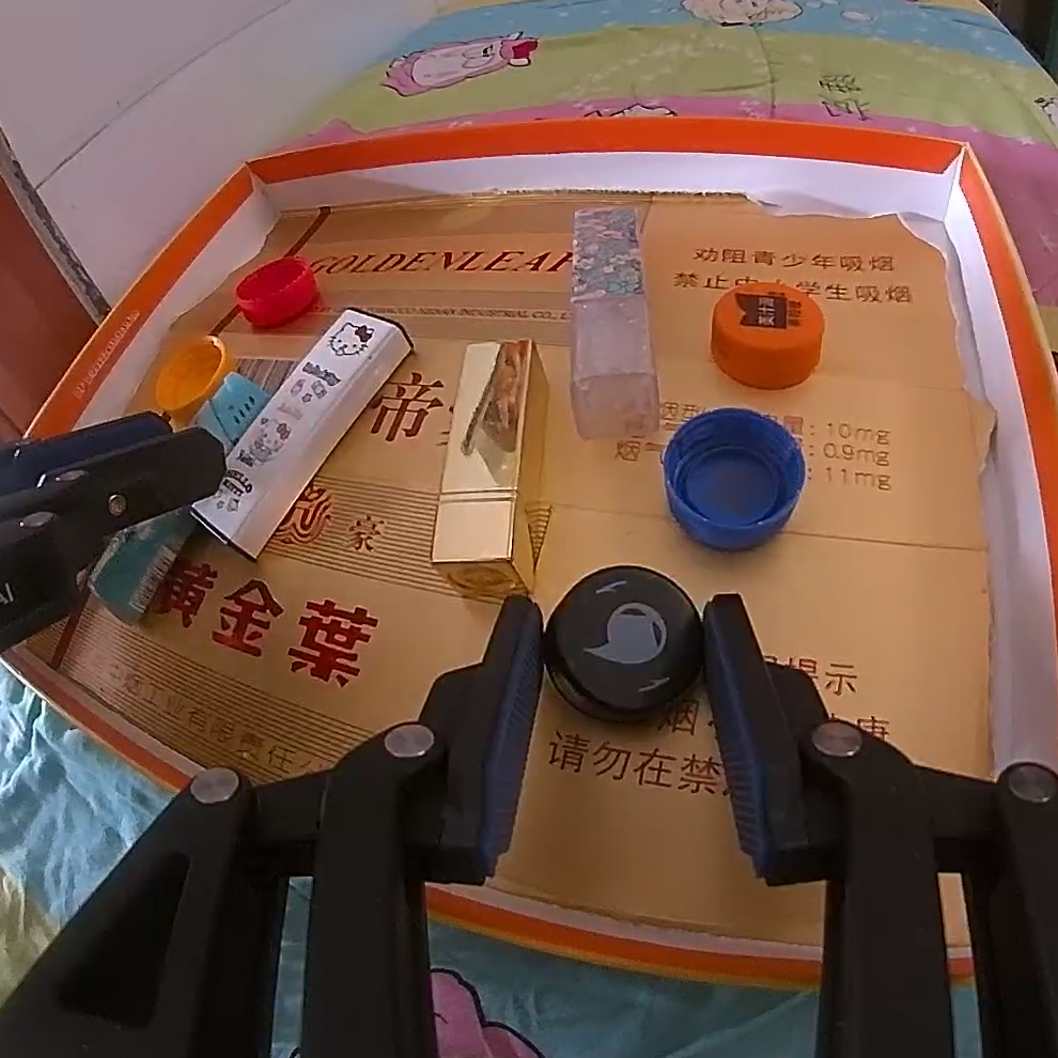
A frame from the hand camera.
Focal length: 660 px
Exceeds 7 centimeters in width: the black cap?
no
